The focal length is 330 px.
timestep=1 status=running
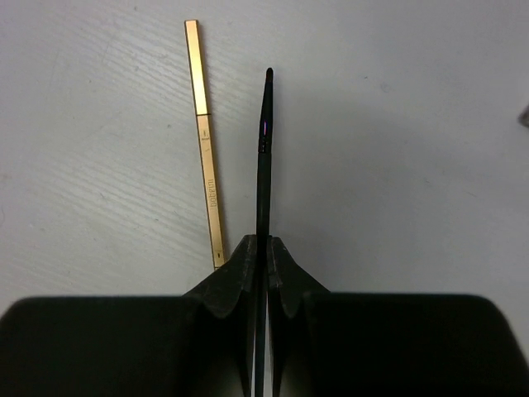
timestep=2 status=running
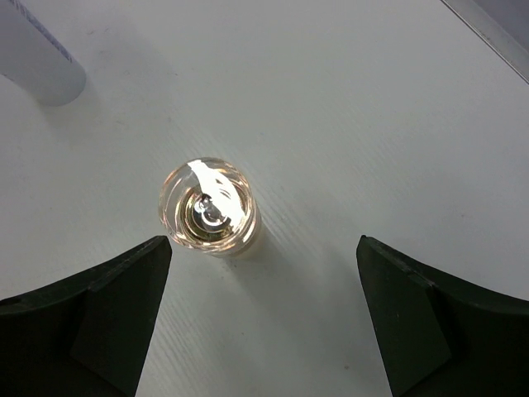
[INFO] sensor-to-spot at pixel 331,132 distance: 9.7 inches.
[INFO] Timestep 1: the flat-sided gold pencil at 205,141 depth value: 5.9 inches.
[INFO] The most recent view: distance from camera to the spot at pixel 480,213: 9.1 inches.
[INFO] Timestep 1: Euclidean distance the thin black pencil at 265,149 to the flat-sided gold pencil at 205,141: 1.1 inches.
